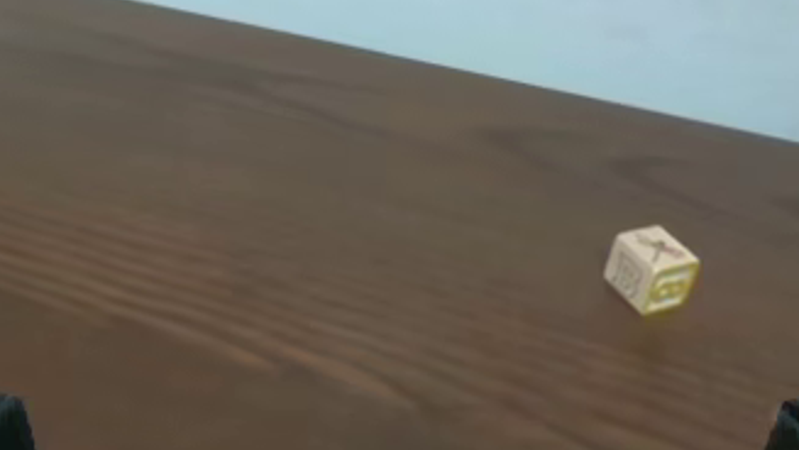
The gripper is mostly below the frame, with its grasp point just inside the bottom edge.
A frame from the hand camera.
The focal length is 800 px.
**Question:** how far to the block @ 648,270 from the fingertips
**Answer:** 31.2 cm

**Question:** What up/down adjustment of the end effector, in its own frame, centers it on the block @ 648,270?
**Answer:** 14.4 cm down

